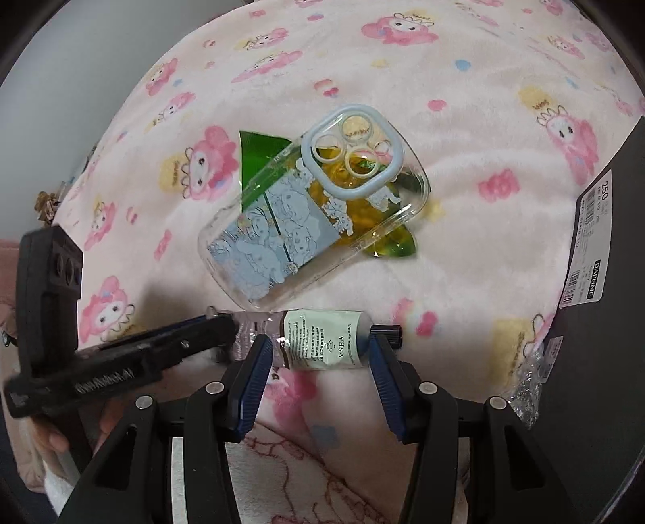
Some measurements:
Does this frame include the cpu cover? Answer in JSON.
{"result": false}
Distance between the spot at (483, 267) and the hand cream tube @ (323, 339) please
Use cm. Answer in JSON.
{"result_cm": 10.3}
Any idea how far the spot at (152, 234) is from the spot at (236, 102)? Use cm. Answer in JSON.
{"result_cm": 16.3}
